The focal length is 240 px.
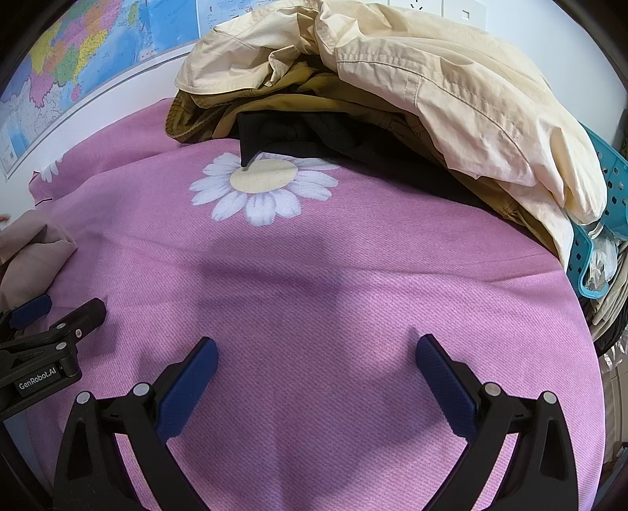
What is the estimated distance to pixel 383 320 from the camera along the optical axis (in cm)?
11.7

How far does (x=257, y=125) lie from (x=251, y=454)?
24.6cm

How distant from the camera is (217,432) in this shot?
86 mm

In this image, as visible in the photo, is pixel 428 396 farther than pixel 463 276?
No

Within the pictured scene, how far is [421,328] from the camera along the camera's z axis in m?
0.113

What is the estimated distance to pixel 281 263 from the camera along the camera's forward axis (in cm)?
13.6

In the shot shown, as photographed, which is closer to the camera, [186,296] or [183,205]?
[186,296]

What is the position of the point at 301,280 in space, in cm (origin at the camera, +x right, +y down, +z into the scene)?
(-0.8, 0.5, 13.0)

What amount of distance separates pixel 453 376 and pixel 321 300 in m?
0.075

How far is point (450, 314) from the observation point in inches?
4.51

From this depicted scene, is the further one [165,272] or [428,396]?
[165,272]

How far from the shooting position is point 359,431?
86 mm

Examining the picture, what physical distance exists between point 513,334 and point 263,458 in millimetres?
148

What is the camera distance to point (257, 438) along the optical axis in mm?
85

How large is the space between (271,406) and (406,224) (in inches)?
5.56

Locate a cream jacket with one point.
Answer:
(432, 79)

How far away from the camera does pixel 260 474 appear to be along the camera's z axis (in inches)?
2.94

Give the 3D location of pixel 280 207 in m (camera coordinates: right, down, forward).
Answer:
(-0.026, -0.048, 0.172)
